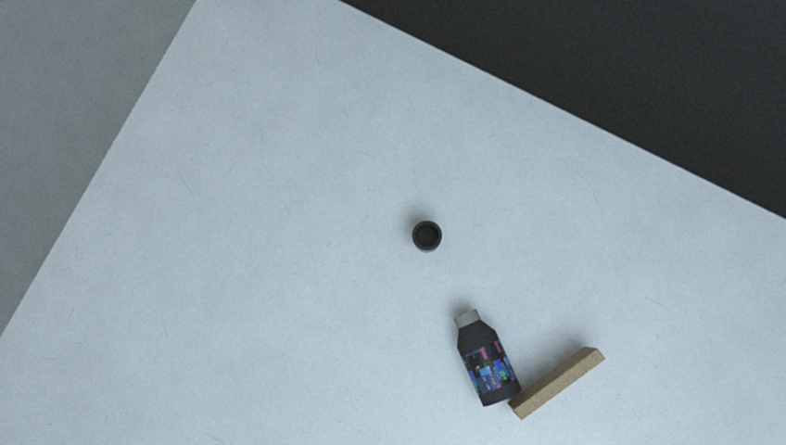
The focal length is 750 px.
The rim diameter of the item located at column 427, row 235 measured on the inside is 3 centimetres.
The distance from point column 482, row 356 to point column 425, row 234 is 17 centimetres.
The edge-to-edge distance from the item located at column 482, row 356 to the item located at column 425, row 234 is 8 centimetres.
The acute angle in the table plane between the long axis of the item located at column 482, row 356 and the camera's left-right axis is 66°.
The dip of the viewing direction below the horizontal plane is 82°.
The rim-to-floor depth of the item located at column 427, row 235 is 4 centimetres.
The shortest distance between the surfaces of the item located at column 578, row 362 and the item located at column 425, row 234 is 20 centimetres.
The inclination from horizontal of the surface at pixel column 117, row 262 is 0°.
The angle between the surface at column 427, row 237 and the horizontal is 0°.
